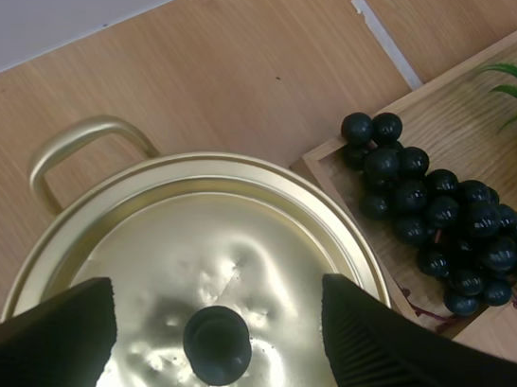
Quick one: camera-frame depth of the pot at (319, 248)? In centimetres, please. 18.4cm
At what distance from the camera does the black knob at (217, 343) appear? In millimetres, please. 136mm
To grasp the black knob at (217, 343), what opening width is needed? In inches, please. 1.0in
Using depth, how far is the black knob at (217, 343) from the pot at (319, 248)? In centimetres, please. 7.3cm
